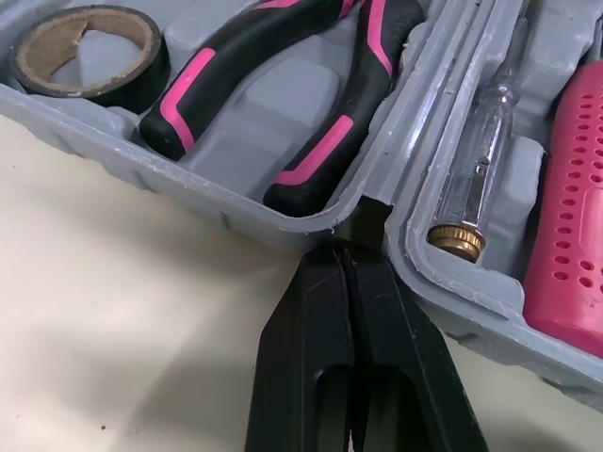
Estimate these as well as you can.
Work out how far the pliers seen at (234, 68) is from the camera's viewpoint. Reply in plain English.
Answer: 11.3 cm.
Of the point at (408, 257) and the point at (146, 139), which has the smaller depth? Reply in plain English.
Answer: The point at (408, 257), by the look of it.
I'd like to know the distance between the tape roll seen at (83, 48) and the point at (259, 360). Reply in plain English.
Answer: Somewhere around 11.4 cm.
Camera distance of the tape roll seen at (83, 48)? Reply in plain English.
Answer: Roughly 11.6 cm.
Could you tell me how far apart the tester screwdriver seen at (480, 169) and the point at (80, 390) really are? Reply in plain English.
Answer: ~11.5 cm
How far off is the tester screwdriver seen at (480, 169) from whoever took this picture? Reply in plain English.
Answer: 10.1 cm or so.
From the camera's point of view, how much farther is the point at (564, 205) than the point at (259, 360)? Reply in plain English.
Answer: By about 4.0 cm.
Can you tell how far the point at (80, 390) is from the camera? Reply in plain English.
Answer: The camera is 8.5 cm from the point at (80, 390).
